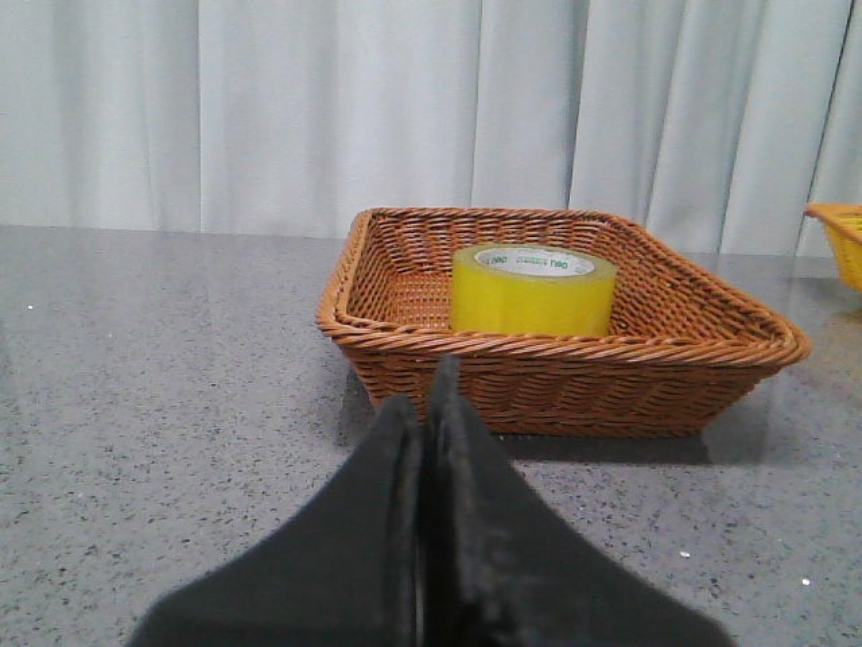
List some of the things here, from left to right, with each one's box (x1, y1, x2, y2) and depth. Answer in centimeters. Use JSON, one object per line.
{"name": "brown wicker basket", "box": [318, 208, 809, 437], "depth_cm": 30.6}
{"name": "yellow plastic object", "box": [450, 243, 617, 336], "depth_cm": 41.1}

